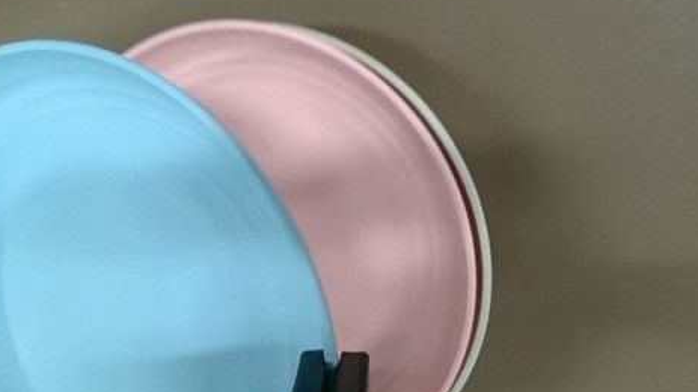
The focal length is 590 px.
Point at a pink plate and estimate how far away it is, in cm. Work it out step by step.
Pixel: (370, 217)
Edge pixels: (237, 22), (474, 362)
Span in pixels = √((474 − 237)² + (362 − 22)²) = 414 px
Actual span ≈ 16.1 cm
Depth = focal length × actual span ÷ span in pixels = 590 × 16.1 ÷ 414 = 22.9 cm
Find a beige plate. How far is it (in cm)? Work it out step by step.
Pixel: (478, 263)
Edge pixels: (236, 20), (474, 363)
Span in pixels = √((474 − 236)² + (363 − 20)²) = 417 px
Actual span ≈ 16.2 cm
Depth = focal length × actual span ÷ span in pixels = 590 × 16.2 ÷ 417 = 22.9 cm
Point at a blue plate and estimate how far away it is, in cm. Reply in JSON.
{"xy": [82, 275], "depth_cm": 18.4}
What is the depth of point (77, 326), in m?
0.188
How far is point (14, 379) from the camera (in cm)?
19.4
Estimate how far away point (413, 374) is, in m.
0.230
